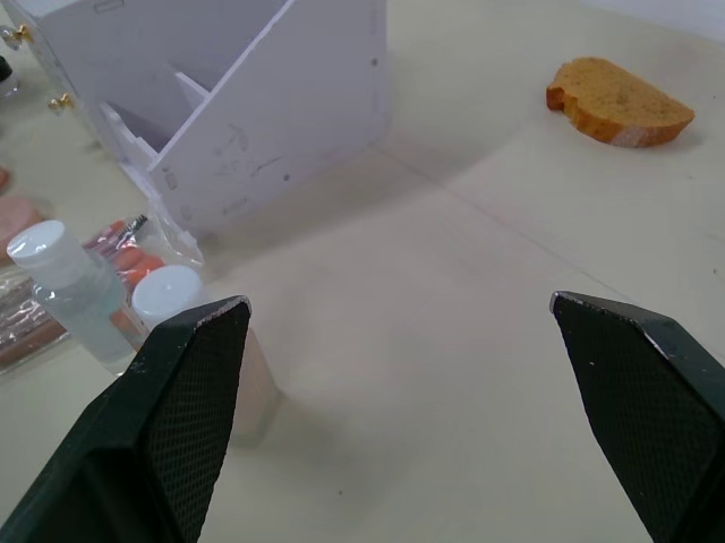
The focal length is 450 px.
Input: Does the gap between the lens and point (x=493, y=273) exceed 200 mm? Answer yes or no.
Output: yes
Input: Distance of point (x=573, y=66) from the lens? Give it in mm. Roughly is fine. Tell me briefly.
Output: Somewhere near 393 mm.
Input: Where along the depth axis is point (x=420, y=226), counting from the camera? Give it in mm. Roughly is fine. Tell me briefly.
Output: It's about 307 mm away.
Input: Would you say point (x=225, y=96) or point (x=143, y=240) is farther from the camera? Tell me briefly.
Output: Point (x=143, y=240) is more distant.
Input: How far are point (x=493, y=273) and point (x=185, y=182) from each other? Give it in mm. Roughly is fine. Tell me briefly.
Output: It's about 202 mm.
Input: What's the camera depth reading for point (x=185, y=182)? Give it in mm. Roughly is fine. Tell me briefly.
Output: The camera is 281 mm from point (x=185, y=182).
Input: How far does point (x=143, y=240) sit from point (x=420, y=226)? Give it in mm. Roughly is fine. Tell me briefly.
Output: It comes to 193 mm.
